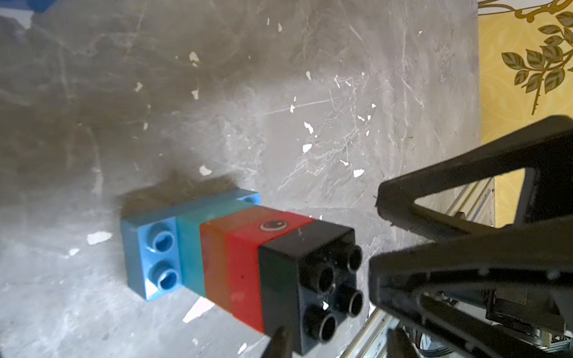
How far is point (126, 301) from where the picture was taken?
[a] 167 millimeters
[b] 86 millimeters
[a]
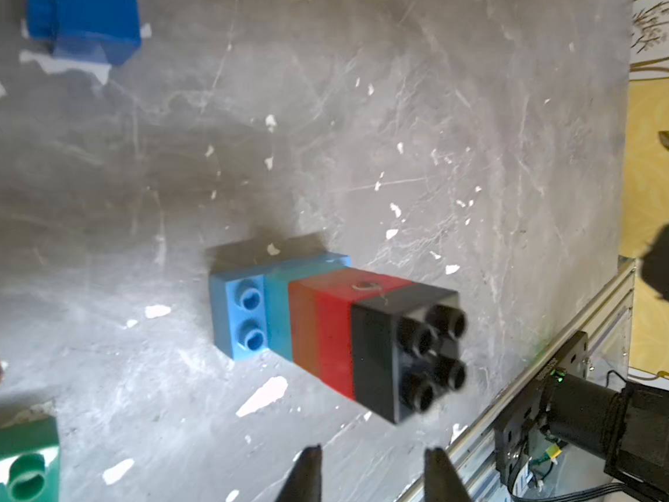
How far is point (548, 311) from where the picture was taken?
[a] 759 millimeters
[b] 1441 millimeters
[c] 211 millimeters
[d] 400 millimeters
[d]
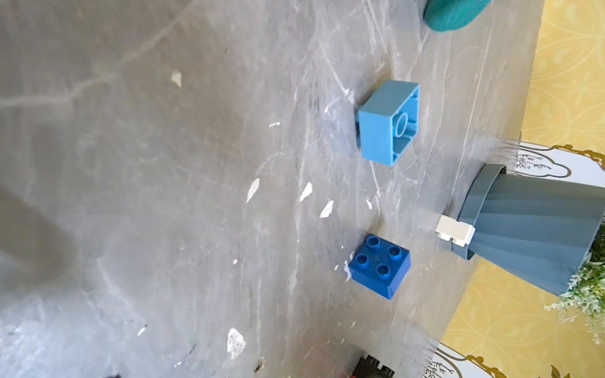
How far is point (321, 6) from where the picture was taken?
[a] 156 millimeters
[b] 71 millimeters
[a]
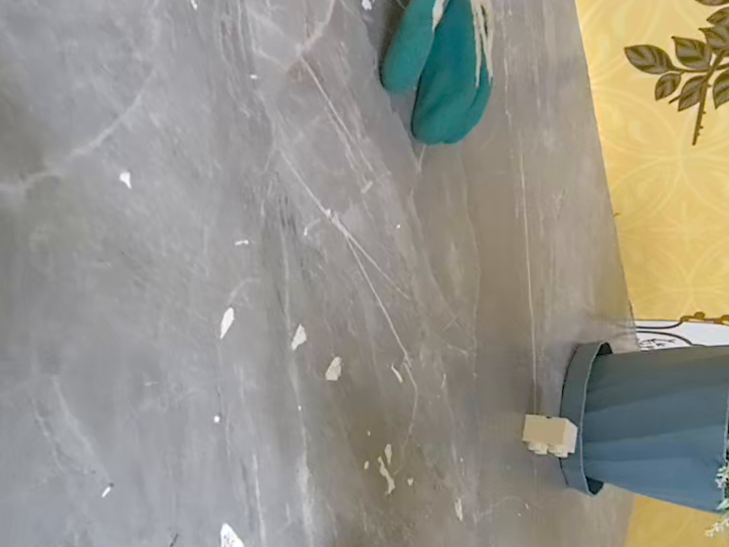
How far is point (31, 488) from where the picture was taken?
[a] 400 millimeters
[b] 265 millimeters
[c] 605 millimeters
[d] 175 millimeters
[d]
